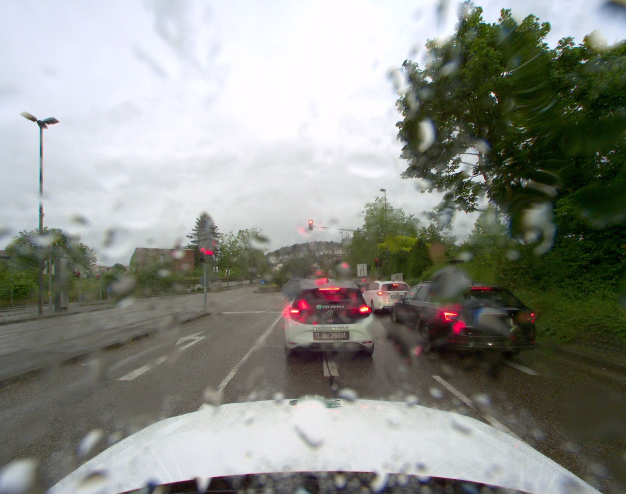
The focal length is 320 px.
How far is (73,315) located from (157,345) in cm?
1234

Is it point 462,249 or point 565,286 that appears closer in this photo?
point 565,286

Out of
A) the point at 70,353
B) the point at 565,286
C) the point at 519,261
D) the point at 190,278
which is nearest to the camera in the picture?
the point at 70,353

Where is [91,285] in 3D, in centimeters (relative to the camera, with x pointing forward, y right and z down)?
(4427, -3149, 547)

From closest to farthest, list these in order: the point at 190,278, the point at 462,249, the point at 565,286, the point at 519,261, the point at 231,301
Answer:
the point at 565,286
the point at 519,261
the point at 231,301
the point at 462,249
the point at 190,278

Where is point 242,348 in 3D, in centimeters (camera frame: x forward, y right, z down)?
(684, -159, 225)

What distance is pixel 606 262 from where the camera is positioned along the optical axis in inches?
327

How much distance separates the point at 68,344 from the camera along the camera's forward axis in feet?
22.7

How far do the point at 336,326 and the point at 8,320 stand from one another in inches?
618

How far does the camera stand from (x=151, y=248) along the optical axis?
7503 centimetres

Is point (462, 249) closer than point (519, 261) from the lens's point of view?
No

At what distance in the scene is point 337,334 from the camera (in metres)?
5.69

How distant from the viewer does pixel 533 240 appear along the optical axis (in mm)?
10497

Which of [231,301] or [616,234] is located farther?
[231,301]

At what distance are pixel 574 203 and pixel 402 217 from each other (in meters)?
49.1

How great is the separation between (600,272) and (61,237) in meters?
89.2

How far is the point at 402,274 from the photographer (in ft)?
88.9

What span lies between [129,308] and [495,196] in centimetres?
2053

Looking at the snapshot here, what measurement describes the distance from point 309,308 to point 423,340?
8.29 feet

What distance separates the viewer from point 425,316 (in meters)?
6.07

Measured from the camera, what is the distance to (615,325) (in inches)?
244

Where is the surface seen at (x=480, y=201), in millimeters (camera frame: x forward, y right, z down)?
(15768, 8100, -2114)

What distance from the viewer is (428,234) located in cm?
7800
